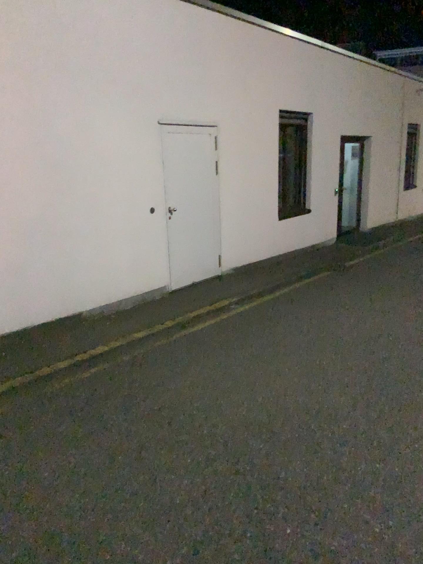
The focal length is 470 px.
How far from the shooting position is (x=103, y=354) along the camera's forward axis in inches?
167

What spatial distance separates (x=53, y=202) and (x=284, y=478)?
10.8 feet

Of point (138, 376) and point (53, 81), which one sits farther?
point (53, 81)

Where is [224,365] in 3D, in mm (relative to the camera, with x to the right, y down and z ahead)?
(118, 750, 3887)

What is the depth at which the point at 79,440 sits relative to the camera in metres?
2.82

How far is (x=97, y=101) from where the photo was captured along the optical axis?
4754 millimetres

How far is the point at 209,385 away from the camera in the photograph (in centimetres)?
352

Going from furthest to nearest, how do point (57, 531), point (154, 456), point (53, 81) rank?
1. point (53, 81)
2. point (154, 456)
3. point (57, 531)

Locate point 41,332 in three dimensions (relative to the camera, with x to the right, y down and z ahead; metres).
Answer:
(-1.67, 0.56, 4.60)

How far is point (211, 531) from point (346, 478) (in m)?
0.76

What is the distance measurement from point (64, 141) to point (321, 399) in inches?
130

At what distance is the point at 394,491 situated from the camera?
2.27 m

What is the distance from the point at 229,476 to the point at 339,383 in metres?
1.35

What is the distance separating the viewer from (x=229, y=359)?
13.2 ft

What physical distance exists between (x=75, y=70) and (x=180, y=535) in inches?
164

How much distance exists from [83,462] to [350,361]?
226cm

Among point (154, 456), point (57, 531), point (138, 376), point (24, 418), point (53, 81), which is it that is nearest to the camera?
point (57, 531)

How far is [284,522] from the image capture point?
208 cm

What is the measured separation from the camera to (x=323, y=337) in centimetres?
445

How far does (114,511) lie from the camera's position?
219 cm

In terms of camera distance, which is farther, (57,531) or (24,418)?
(24,418)

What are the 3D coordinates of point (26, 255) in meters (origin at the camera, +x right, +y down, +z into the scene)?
(-1.70, -0.19, 4.30)
